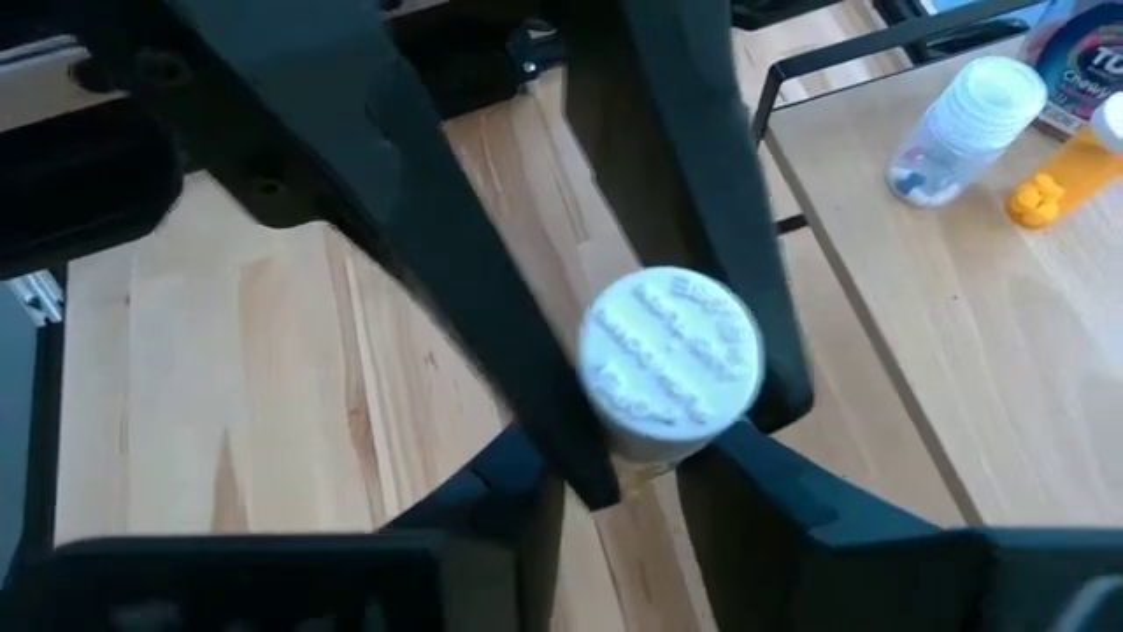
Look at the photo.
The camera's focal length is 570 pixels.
Operator: Measured side to side, is the white bottle at (985, 107) larger than 0.02 meters?
Robot: yes
Operator: How far is the white bottle at (985, 107) from where the picture was taken?
Robot: approximately 0.215 meters
Operator: The white bottle at (985, 107) and the orange medicine bottle at (1081, 167): distance?
Robot: approximately 0.059 meters
